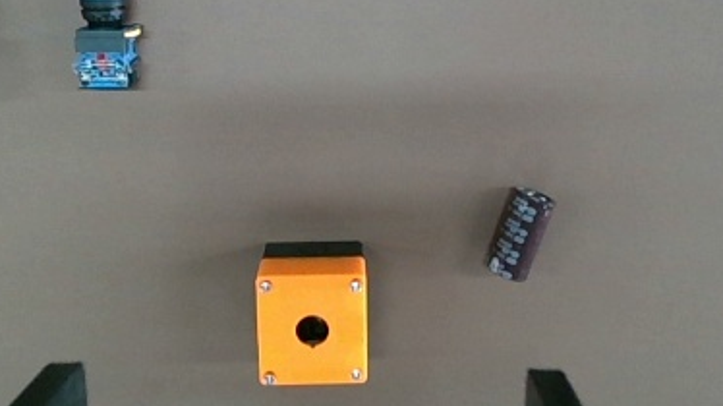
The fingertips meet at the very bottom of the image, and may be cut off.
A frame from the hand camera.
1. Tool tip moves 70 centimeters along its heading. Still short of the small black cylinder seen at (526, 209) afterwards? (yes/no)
No.
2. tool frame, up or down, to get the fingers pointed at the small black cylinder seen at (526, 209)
Down.
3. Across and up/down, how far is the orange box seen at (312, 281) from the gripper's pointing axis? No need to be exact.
Left 2 centimeters, down 9 centimeters.
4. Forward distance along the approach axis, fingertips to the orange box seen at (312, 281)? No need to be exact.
Roughly 32 centimeters.
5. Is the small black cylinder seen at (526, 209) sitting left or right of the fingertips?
Right.
